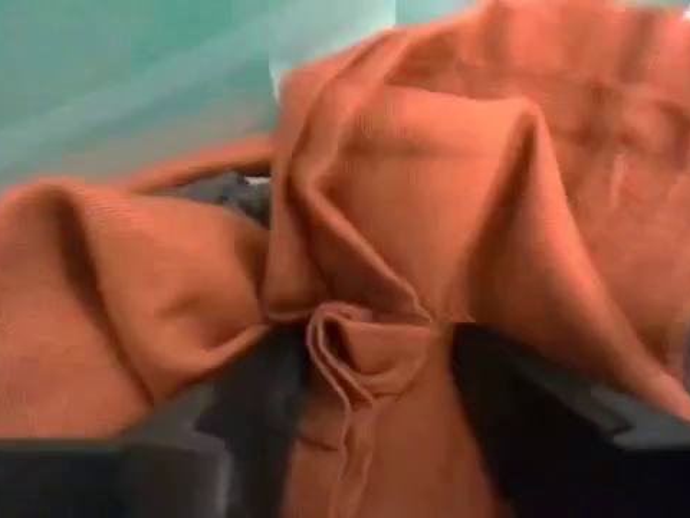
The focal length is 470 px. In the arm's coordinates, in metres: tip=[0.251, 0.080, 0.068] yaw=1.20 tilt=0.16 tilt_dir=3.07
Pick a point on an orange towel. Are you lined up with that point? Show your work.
Orange towel: at (410, 232)
Where the gripper would land: (388, 339)
Gap right in the picture ≈ 0.003 m
Gap up in the picture ≈ 0.027 m
Picture right, in the arm's axes = (cos(yaw), sin(yaw)) = (cos(1.20), sin(1.20)) = (0.362, 0.932)
Picture up, in the arm's axes = (-sin(yaw), cos(yaw)) = (-0.932, 0.362)
Move = gap right × picture right + gap up × picture up = 0.003 × (0.362, 0.932) + 0.027 × (-0.932, 0.362) = (-0.024, 0.013) m
Goal = tip + move = (0.251, 0.080) + (-0.024, 0.013) = (0.227, 0.093) m
Length of the move = √((-0.024)² + 0.013²) = 0.027 m
Lined up (within 0.02 m)? 0.027 ≥ 0.02, so no
